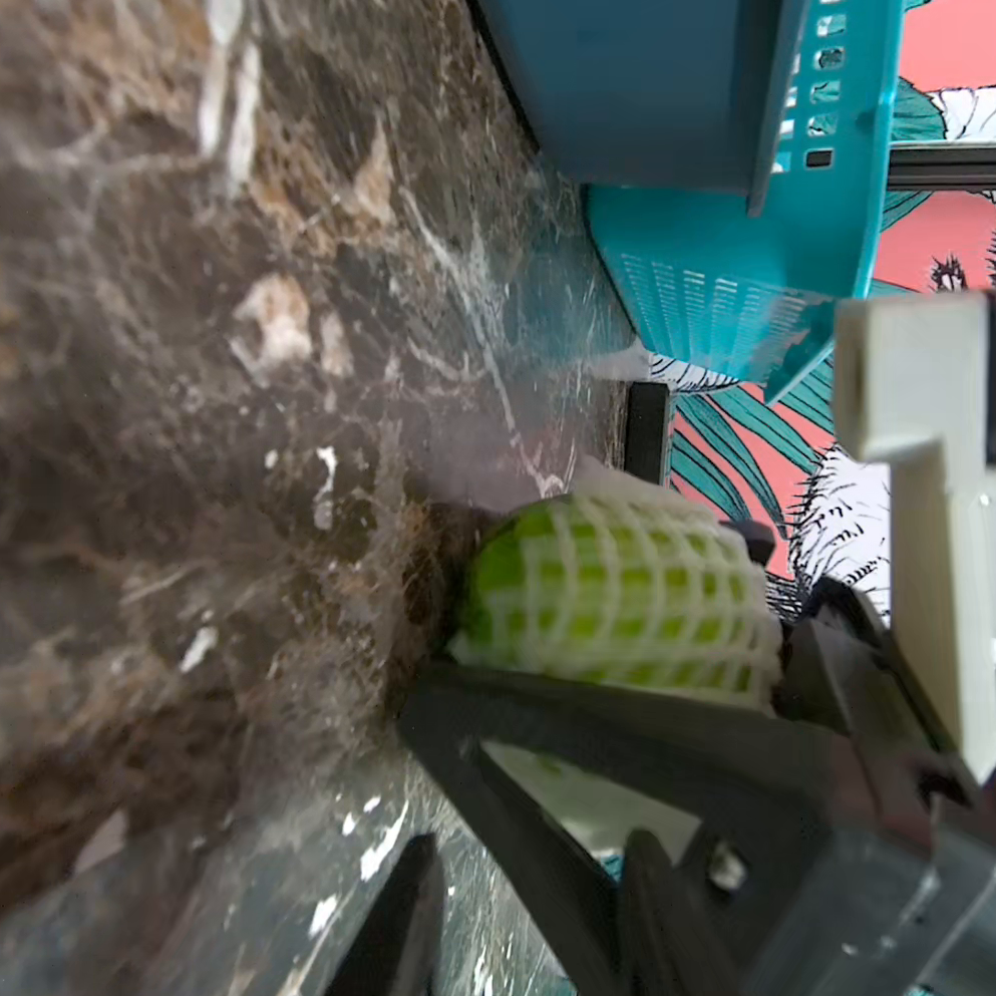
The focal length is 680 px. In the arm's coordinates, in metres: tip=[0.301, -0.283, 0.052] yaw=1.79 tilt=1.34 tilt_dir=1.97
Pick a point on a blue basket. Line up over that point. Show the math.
Blue basket: pixel (728, 282)
Spot straight below the gripper: (289, 818)
Error right in the picture ≈ 0.221 m
Error up in the picture ≈ 0.070 m
Picture right, in the arm's axes = (cos(yaw), sin(yaw)) = (cos(1.79), sin(1.79)) = (-0.217, 0.976)
Picture up, in the arm's axes = (-sin(yaw), cos(yaw)) = (-0.976, -0.217)
Move = error right × picture right + error up × picture up = 0.221 × (-0.217, 0.976) + 0.070 × (-0.976, -0.217) = (-0.116, 0.201) m
Goal = tip + move = (0.301, -0.283) + (-0.116, 0.201) = (0.185, -0.082) m
Length of the move = √((-0.116)² + 0.201²) = 0.232 m
Already lined up (within 0.02 m)? 0.232 ≥ 0.02, so no
